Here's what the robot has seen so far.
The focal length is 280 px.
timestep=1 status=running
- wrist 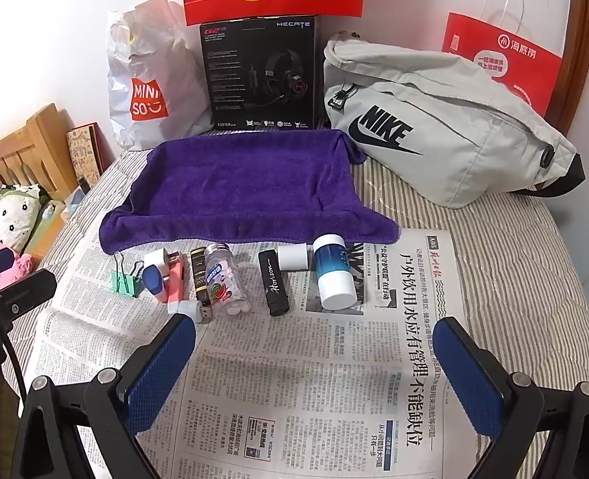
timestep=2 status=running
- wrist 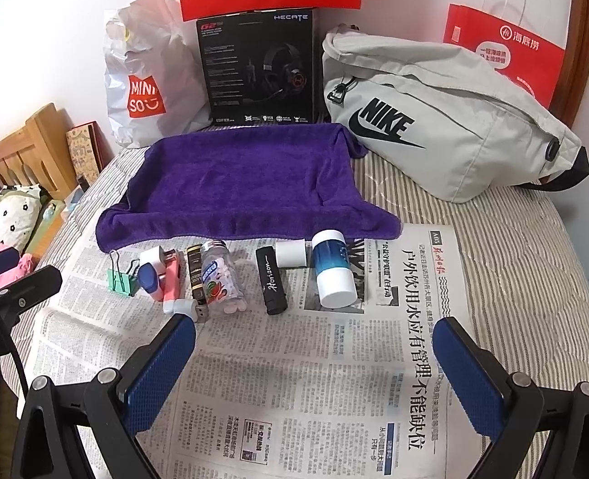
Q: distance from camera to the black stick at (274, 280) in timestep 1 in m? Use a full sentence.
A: The estimated depth of the black stick at (274, 280) in timestep 1 from the camera is 0.293 m.
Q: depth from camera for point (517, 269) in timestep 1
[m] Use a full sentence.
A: The z-distance from the camera to point (517, 269) in timestep 1 is 0.291 m.
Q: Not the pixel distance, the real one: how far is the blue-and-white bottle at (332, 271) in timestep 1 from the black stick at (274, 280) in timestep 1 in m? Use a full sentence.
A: The 3D distance between the blue-and-white bottle at (332, 271) in timestep 1 and the black stick at (274, 280) in timestep 1 comes to 0.064 m.
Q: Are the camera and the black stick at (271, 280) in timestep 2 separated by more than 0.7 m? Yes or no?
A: no
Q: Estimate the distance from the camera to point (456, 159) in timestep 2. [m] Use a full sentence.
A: The depth of point (456, 159) in timestep 2 is 0.299 m.
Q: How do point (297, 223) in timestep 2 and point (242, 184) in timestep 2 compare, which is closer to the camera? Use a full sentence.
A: Checking point (297, 223) in timestep 2 against point (242, 184) in timestep 2, the one with less depth is point (297, 223) in timestep 2.
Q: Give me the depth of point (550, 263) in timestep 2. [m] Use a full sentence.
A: The photo places point (550, 263) in timestep 2 at a depth of 0.273 m.
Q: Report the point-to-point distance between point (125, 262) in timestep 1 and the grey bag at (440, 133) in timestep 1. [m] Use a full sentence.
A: The grey bag at (440, 133) in timestep 1 lies at a distance from point (125, 262) in timestep 1 of about 0.458 m.
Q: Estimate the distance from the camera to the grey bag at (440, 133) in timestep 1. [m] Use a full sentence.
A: Along the camera's viewing axis, the grey bag at (440, 133) in timestep 1 is 0.309 m out.
